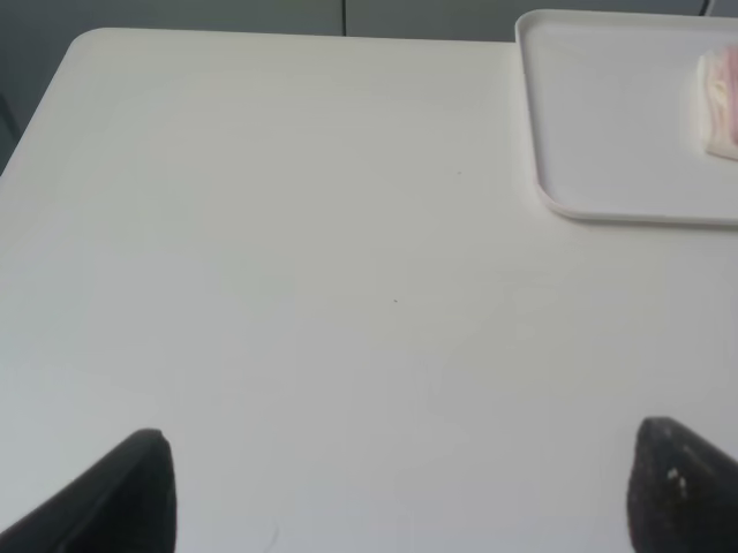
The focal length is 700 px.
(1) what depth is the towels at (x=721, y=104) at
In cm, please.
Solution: 59.9cm
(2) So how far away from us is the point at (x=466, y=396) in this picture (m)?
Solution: 0.421m
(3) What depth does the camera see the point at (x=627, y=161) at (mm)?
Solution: 579mm
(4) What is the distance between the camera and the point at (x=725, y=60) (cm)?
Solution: 61.9cm
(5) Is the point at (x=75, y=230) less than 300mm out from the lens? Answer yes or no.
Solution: No
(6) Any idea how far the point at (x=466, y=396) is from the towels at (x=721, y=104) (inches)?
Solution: 14.5in
